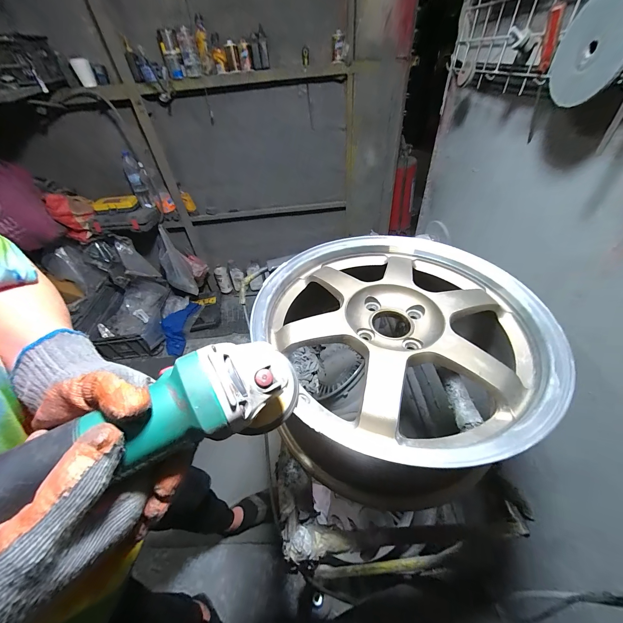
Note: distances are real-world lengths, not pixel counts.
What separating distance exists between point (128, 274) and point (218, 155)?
2.643 feet

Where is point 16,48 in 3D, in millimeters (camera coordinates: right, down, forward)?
(-1008, -898, 914)

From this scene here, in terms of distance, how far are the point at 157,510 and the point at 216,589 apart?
0.958 m

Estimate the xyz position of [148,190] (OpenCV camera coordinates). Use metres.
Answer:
(-0.802, -0.594, 1.314)

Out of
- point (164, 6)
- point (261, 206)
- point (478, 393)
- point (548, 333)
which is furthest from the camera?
point (261, 206)

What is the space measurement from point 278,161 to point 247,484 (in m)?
1.552

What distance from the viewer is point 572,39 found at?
42.1 centimetres

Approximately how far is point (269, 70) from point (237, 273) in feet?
3.261

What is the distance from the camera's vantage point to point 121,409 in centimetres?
17.1

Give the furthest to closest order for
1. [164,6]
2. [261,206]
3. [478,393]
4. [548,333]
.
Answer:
[261,206], [164,6], [478,393], [548,333]

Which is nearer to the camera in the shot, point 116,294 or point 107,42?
point 107,42

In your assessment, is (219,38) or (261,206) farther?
(261,206)

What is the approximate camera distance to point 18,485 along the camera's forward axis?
6.26 inches

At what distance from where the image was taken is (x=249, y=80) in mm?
1127

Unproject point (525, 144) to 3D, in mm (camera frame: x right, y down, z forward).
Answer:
(477, -372, 597)

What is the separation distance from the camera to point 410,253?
1.799 ft

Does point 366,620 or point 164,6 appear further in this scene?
point 164,6

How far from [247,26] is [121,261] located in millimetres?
1181

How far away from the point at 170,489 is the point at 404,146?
1692 mm

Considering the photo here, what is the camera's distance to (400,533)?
382 mm

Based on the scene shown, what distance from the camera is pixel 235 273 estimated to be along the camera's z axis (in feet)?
5.520

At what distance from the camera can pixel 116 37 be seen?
99.1 cm

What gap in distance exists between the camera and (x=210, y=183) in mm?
1399
